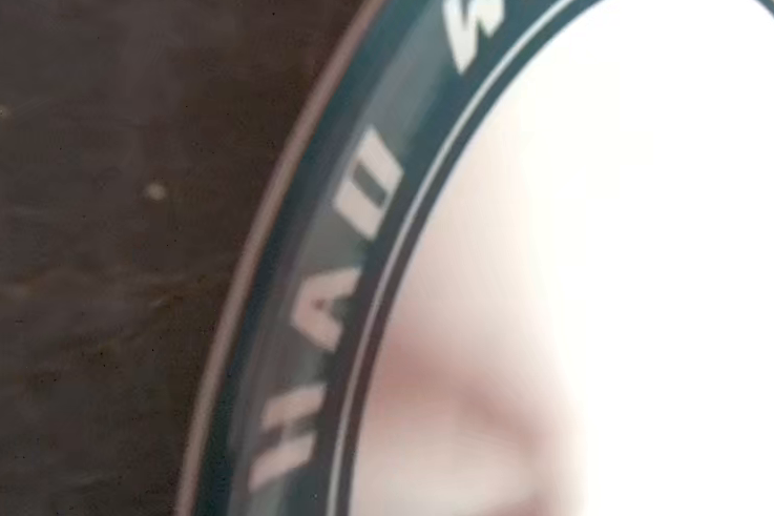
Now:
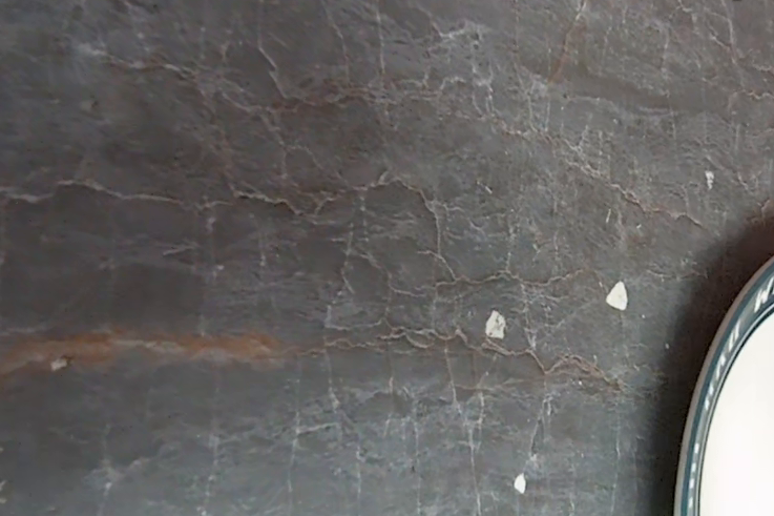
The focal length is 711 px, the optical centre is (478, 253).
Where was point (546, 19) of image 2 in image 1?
out of view
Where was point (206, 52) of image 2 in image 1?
out of view
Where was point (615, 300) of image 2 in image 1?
out of view
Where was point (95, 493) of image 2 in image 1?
out of view
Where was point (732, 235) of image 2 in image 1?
out of view
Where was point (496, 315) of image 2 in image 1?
out of view
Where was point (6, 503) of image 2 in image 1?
out of view
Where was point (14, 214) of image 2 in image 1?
out of view
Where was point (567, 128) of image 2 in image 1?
out of view
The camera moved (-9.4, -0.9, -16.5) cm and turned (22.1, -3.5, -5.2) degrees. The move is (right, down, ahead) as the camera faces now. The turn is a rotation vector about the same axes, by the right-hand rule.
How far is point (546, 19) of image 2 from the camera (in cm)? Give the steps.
In image 1: out of view, so can't triangulate
Depth by eye ≈ 21.3 cm
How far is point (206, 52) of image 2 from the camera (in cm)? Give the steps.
In image 1: out of view, so can't triangulate
Depth by eye ≈ 15.9 cm
